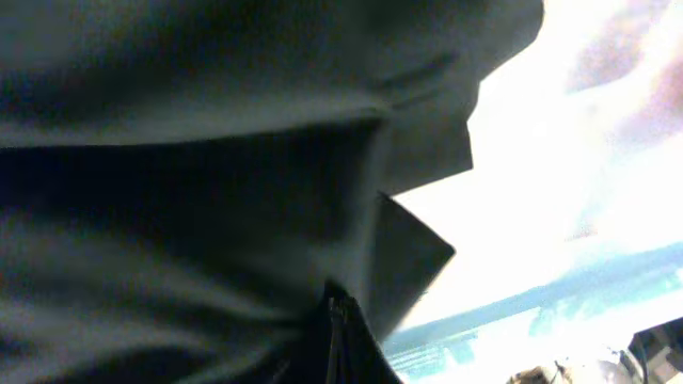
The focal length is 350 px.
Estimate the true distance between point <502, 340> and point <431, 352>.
About 9.2 centimeters apart.

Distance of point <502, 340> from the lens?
Depth: 43.2 centimeters.

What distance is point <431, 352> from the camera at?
Roughly 42.5 centimeters from the viewpoint.

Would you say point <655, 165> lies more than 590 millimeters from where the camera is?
No

